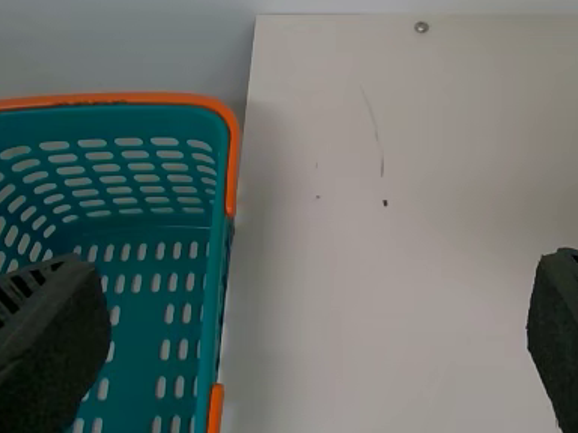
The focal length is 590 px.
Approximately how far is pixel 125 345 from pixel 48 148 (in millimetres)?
215

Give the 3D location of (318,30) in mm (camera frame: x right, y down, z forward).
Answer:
(32, -195, 617)

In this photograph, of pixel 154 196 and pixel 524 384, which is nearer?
pixel 524 384

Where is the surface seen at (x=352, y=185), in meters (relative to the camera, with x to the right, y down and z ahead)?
(0.059, -0.028, 0.528)

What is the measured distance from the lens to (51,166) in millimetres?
621

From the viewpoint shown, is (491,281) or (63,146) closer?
(491,281)

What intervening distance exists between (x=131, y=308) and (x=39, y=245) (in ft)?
0.40

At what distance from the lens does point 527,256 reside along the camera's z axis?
479 mm

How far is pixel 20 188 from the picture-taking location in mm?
629

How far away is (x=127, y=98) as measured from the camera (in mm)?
555

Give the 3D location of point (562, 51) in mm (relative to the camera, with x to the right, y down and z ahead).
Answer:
(280, -170, 573)

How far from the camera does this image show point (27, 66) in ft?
2.44

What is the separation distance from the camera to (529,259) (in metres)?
0.48

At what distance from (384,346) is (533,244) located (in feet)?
0.52

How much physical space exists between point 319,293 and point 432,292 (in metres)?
0.09

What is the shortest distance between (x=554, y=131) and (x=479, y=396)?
26.1cm

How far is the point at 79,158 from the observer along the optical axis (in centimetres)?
61.5

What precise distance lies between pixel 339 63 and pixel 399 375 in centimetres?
31.5

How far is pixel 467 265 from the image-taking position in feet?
1.58

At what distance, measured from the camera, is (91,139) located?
0.59 metres
